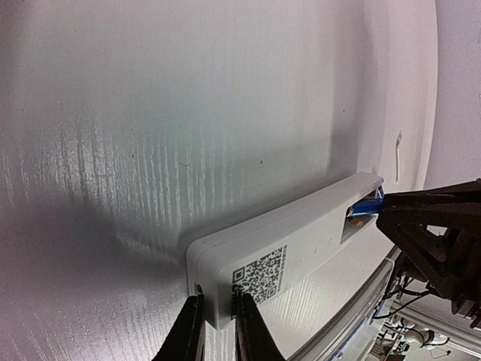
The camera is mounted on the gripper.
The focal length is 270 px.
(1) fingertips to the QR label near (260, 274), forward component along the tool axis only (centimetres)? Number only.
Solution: 0.8
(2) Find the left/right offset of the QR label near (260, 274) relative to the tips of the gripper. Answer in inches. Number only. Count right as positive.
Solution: 0.6
